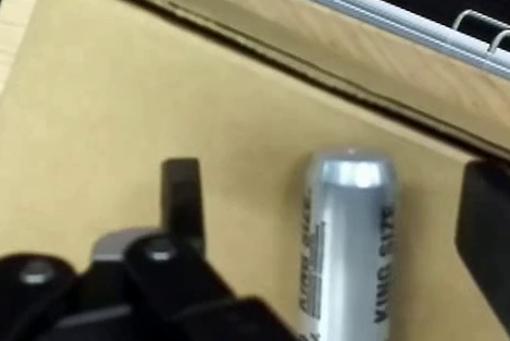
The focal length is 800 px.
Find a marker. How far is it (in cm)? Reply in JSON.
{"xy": [352, 255], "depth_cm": 17.3}
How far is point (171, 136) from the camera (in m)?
0.19
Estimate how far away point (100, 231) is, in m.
0.19
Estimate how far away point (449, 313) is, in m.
0.20
